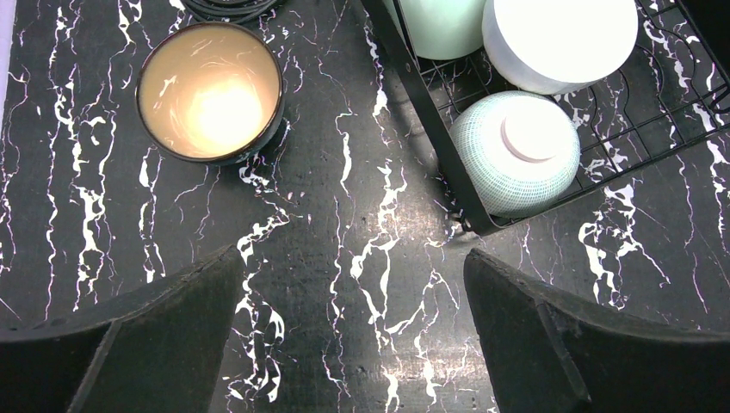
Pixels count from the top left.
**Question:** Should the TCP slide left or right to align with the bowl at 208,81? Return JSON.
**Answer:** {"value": "left"}

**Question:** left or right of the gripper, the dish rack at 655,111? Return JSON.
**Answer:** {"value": "right"}

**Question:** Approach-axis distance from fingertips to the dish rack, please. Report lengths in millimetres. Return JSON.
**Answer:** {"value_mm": 224}

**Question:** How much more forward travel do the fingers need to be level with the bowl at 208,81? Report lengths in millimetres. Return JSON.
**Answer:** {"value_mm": 195}

